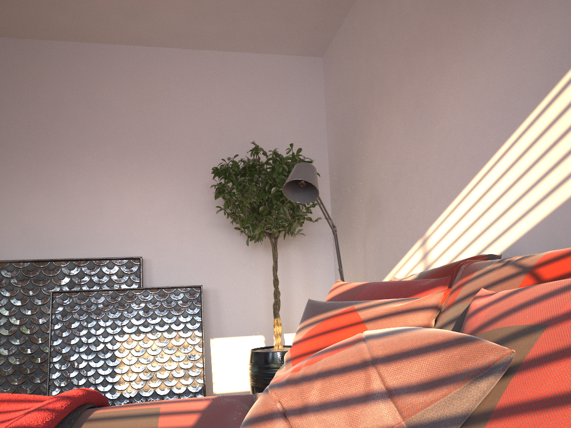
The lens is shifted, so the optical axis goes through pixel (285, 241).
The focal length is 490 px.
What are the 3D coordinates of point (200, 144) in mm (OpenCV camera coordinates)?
(-670, -765, 3889)

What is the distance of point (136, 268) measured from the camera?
3.59 m

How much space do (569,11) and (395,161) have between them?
134 cm

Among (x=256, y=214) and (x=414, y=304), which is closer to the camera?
(x=414, y=304)

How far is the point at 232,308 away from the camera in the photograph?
3.79m

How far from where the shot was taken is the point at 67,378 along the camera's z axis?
3272 millimetres

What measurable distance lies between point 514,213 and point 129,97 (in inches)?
119

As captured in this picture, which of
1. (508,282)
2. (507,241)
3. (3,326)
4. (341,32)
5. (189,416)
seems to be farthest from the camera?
(341,32)

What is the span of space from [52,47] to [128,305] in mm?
2047

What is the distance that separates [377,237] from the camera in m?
3.14

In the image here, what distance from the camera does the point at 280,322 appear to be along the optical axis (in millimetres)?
3473

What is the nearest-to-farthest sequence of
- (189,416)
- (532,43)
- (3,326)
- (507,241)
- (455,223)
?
(189,416), (532,43), (507,241), (455,223), (3,326)

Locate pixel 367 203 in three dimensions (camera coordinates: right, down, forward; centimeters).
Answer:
(55, -25, 328)

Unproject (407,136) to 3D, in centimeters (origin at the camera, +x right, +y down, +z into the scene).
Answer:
(67, -57, 271)

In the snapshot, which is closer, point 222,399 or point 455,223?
point 222,399

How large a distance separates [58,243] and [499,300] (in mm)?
3256

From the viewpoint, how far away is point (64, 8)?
3348 millimetres

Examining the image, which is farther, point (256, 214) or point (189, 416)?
point (256, 214)

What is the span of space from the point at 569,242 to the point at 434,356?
3.25 feet

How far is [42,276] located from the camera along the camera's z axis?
136 inches

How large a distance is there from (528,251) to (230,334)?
8.06 ft

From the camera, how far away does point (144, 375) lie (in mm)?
3374

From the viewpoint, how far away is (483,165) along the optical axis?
6.71ft
